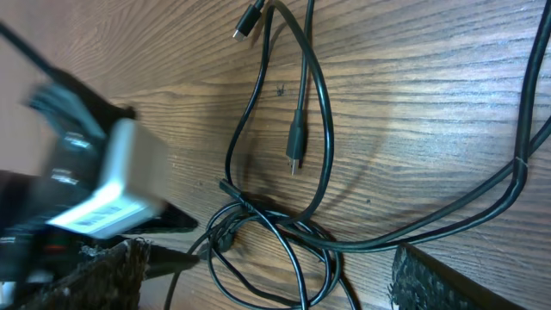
Compare the spot at pixel (381, 242) with the spot at pixel (293, 183): which one is closer to the camera? Depth-wise, of the spot at pixel (381, 242) and the spot at pixel (293, 183), the nearer is the spot at pixel (381, 242).
Which has the lower depth value, the spot at pixel (436, 66) or the spot at pixel (36, 78)? Of the two, the spot at pixel (436, 66) and the spot at pixel (36, 78), the one nearest the camera is the spot at pixel (436, 66).
Could you estimate how far the spot at pixel (341, 124) is from the camera? Relative to the camera, the spot at pixel (341, 124) sits at a depth of 19.5 centimeters.
I want to know how far the spot at pixel (46, 246) is from the camera. Along the camera's viewing axis, the spot at pixel (46, 246) is 14.4 centimeters out.
Tell me the distance from the viewpoint to the spot at pixel (508, 169). The camera is separated from the spot at pixel (508, 169) by 13.8 centimeters.
Estimate the true distance between the spot at pixel (293, 183) and the spot at pixel (381, 242). From the spot at pixel (293, 183) to the spot at pixel (381, 242) it is 7.8 centimeters.
